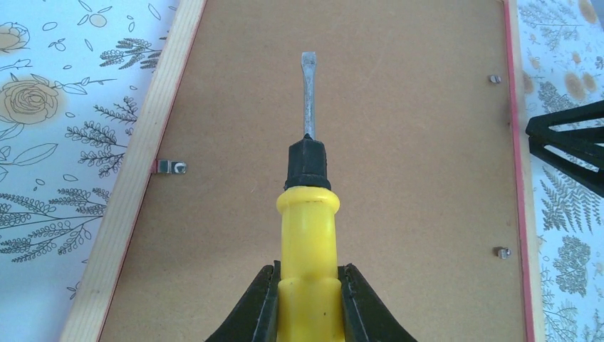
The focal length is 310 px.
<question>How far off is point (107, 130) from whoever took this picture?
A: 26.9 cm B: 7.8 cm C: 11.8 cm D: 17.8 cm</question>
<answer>D: 17.8 cm</answer>
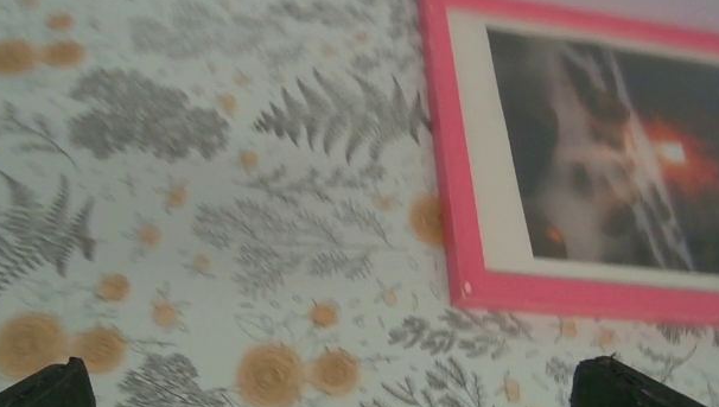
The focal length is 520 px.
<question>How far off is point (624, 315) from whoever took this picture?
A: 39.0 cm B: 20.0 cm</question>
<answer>A: 39.0 cm</answer>
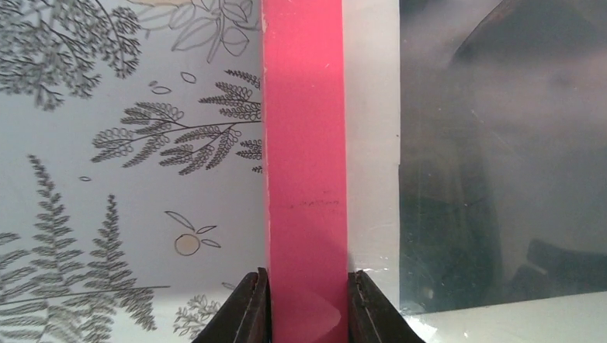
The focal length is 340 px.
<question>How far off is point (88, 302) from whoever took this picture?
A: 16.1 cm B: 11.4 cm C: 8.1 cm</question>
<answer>B: 11.4 cm</answer>
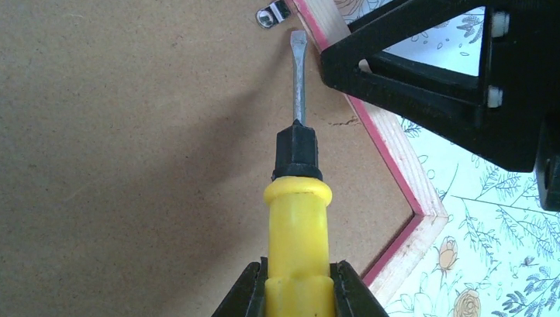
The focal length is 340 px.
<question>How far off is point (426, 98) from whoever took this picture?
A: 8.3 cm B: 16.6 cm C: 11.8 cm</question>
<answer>C: 11.8 cm</answer>
